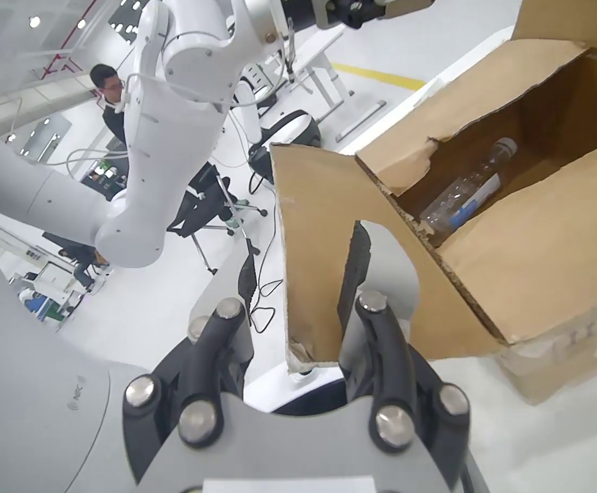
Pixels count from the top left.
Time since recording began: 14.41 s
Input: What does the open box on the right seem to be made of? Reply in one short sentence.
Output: It seems to be made of cardboard.
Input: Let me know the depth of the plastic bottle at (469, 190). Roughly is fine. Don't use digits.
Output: thirteen inches
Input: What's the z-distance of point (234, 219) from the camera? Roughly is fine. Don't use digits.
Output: ninety-five inches
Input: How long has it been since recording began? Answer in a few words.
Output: 14.41 s
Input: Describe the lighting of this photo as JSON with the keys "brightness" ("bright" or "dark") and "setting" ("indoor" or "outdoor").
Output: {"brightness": "bright", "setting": "indoor"}
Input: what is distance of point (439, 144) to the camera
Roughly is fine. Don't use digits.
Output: ten inches
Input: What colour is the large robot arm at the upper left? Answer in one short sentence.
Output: The robot arm is mostly white.
